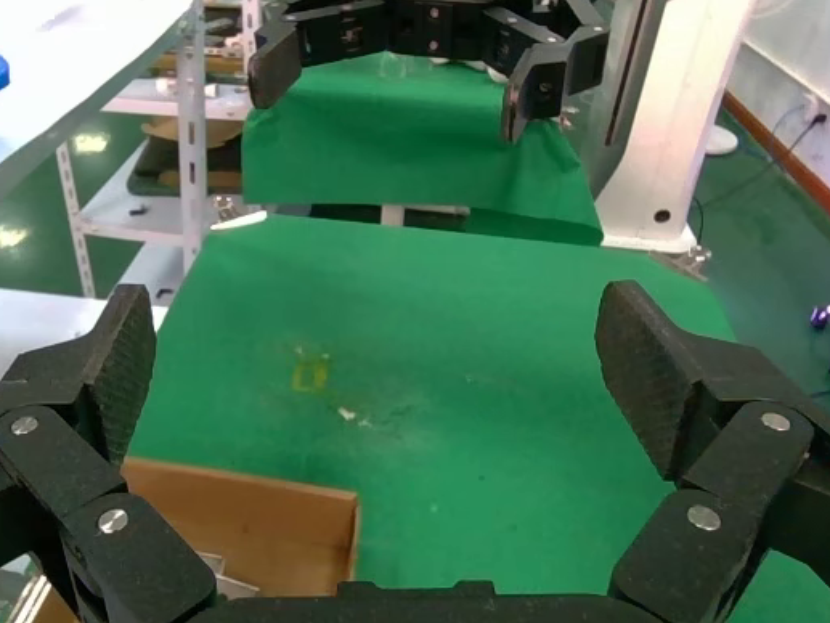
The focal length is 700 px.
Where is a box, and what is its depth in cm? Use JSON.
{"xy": [275, 524], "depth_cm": 51.1}
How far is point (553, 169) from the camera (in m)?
1.336
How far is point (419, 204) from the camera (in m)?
1.405
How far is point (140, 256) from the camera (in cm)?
202.8
